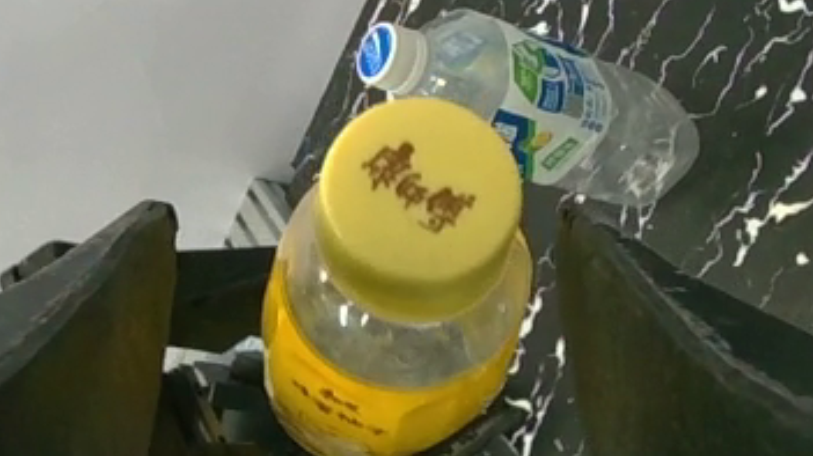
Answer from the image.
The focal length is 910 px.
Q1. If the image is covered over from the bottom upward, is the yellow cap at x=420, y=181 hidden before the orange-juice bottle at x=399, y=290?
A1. no

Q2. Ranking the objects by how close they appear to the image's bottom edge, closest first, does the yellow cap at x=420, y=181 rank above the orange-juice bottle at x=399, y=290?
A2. no

